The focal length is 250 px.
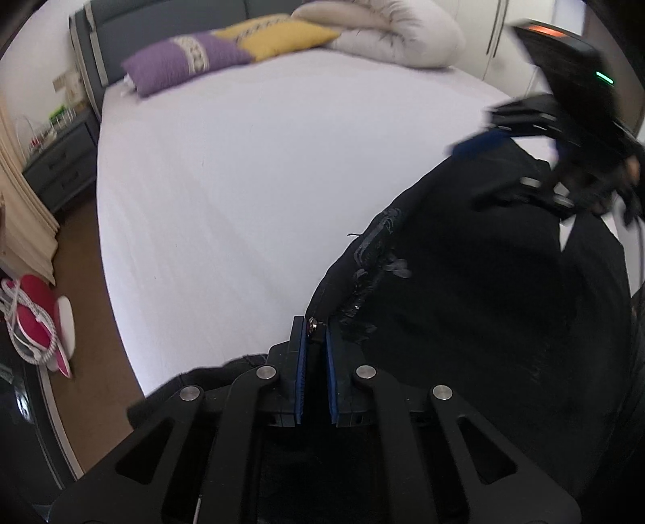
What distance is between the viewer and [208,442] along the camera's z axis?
0.055 metres

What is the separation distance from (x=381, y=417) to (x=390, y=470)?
18 mm

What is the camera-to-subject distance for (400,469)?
3.9 centimetres

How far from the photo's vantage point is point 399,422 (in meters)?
0.054

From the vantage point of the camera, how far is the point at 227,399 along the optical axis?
0.206ft

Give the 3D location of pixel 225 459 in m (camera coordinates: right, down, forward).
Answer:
(-0.021, 0.045, 0.041)

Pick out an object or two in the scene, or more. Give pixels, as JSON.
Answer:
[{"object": "purple pillow", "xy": [181, 64]}, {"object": "grey nightstand", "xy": [60, 165]}, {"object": "rolled white duvet", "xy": [395, 32]}, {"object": "white sheet", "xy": [241, 181]}, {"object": "yellow pillow", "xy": [278, 36]}]

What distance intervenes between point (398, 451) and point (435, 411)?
0.021 metres

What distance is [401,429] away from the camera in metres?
0.051

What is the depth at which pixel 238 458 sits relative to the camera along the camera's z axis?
0.138ft

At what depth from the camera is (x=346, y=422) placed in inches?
2.49

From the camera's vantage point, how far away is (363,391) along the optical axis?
7.3 centimetres

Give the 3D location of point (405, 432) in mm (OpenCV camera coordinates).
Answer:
(22, 43, 50)
